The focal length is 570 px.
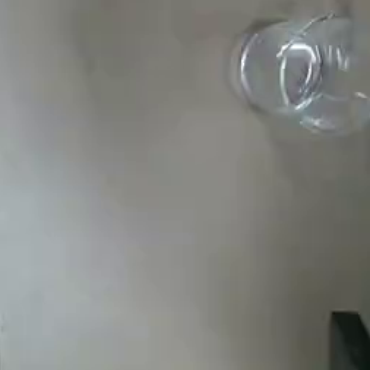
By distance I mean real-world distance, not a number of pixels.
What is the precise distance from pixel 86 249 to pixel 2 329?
0.353 feet

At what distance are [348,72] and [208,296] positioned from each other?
0.264 metres

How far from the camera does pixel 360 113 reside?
569 mm

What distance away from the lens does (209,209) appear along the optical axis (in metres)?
0.558

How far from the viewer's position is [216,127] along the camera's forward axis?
540 mm

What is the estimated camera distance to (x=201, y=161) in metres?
0.545

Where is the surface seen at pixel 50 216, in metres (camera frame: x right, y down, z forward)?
(-0.122, 0.028, 0.526)

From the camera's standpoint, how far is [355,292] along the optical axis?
0.619 m

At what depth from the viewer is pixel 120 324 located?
1.860ft

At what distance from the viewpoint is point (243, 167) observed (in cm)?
55.5

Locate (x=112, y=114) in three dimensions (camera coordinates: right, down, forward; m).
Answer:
(-0.066, -0.064, 0.515)

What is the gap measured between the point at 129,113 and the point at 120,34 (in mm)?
72

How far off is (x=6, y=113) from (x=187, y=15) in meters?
0.183

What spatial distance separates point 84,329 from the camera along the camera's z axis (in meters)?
0.560

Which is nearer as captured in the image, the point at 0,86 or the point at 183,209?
the point at 0,86

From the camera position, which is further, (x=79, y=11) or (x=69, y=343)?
(x=69, y=343)

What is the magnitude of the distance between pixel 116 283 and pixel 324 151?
243 millimetres

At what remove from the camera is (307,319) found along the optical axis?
2.012 ft

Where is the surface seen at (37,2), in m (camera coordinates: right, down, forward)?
(-0.126, -0.157, 0.477)

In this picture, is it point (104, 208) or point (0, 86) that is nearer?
point (0, 86)

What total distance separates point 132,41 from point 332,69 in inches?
7.86

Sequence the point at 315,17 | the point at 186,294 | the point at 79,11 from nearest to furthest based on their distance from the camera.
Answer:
the point at 79,11, the point at 315,17, the point at 186,294

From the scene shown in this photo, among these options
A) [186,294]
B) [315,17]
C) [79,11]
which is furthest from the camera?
[186,294]
